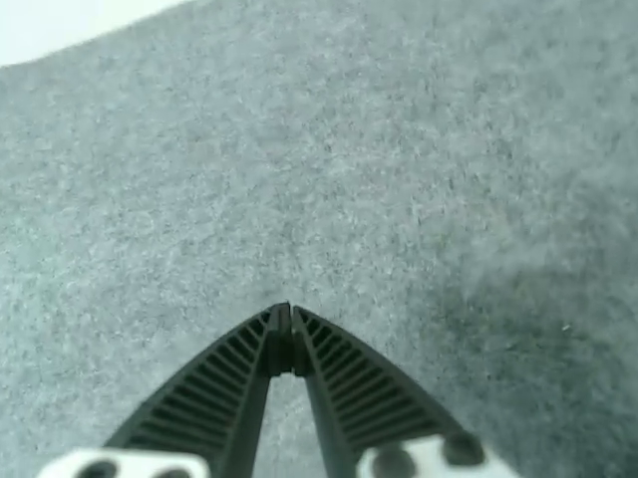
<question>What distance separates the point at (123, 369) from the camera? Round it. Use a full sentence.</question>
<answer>Relative to the camera, the point at (123, 369) sits at a depth of 0.27 metres.</answer>
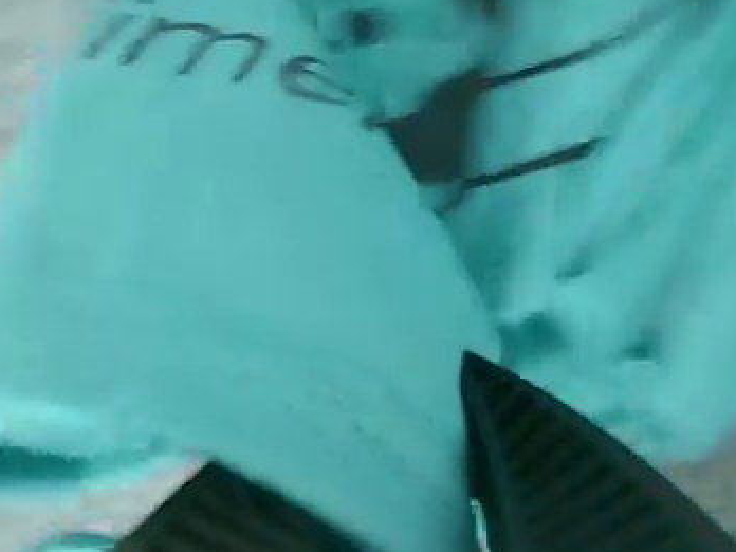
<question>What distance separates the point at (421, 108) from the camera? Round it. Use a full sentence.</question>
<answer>Relative to the camera, the point at (421, 108) sits at a depth of 0.18 metres.</answer>
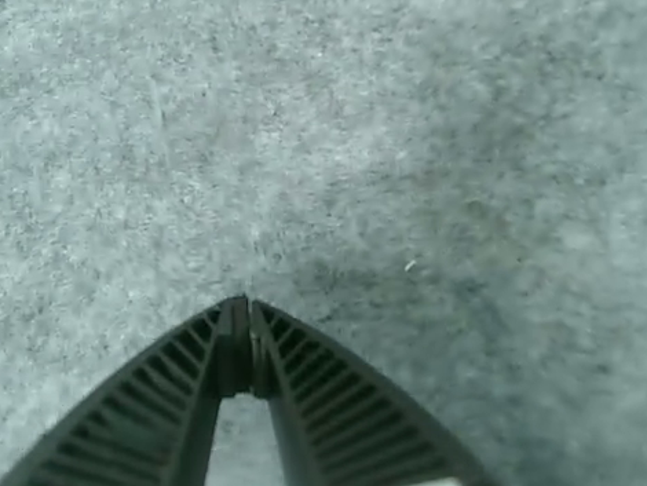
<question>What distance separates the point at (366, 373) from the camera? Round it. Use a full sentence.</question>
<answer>Relative to the camera, the point at (366, 373) sits at a depth of 0.11 metres.</answer>
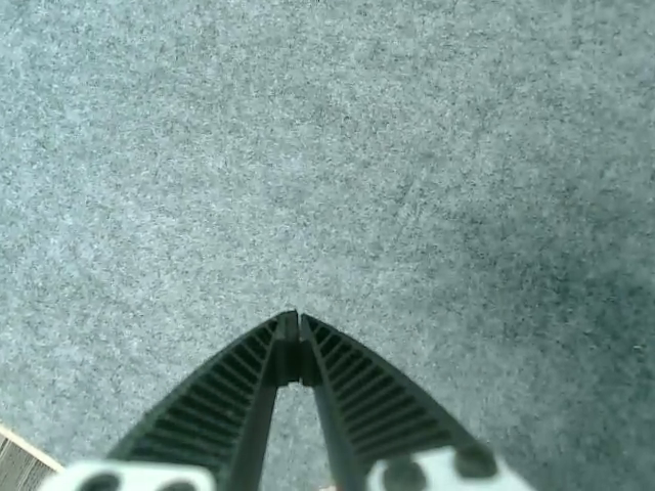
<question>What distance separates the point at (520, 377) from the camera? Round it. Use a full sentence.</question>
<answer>Relative to the camera, the point at (520, 377) sits at a depth of 0.25 metres.</answer>
